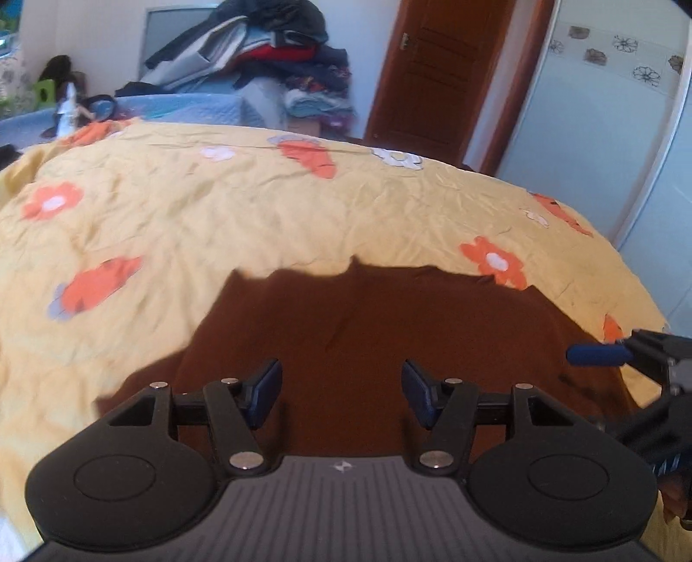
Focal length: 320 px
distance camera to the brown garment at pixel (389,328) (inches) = 9.7
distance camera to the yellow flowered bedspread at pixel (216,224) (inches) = 12.2
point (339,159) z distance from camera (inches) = 20.4
